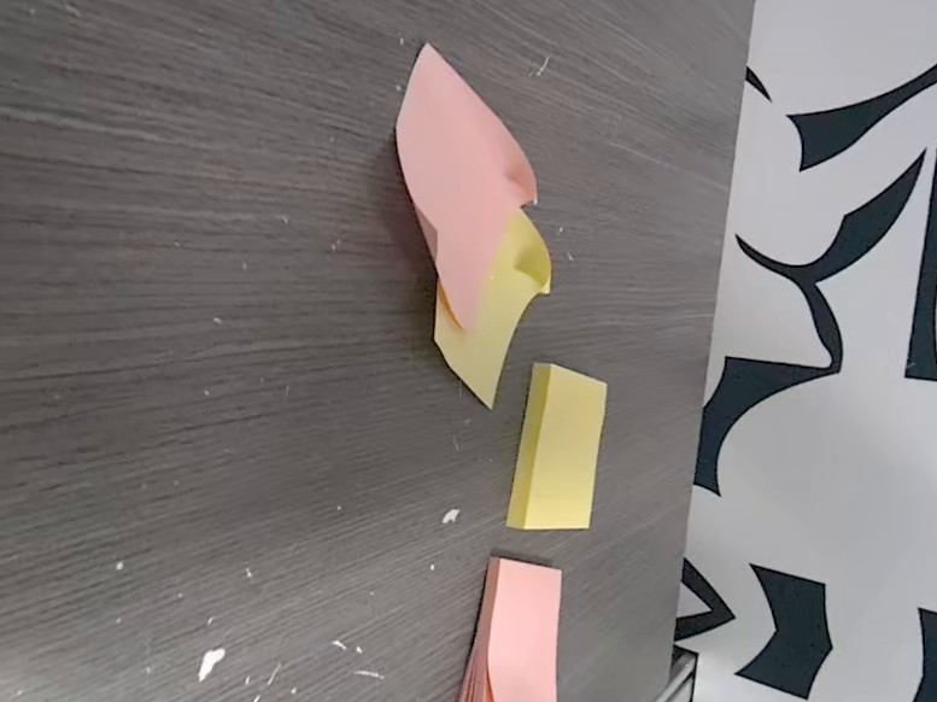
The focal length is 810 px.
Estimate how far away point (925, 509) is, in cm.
63.8
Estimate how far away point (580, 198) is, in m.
0.412
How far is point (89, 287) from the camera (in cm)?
19.3
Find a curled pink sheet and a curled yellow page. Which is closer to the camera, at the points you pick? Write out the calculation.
Curled pink sheet: at (472, 185), depth ~ 30.1 cm
Curled yellow page: at (472, 345), depth ~ 33.7 cm
Comparison: 30.1 < 33.7
Answer: curled pink sheet
